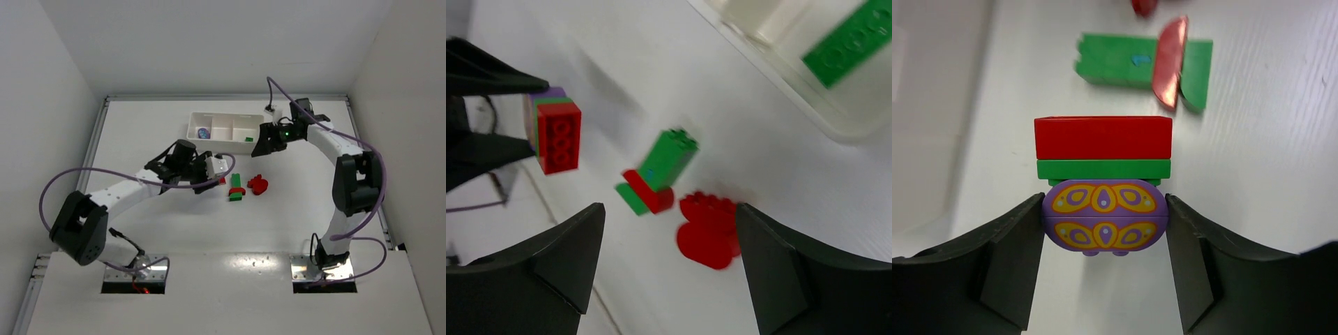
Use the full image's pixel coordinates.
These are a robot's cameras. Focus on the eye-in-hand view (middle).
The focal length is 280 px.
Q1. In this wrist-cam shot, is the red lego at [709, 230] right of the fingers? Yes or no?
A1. yes

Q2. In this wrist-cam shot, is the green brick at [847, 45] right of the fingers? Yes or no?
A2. yes

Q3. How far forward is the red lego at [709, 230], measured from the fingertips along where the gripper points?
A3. Estimated 42 millimetres.

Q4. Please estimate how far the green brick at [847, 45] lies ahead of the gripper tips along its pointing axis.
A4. 107 millimetres in the pointing direction.

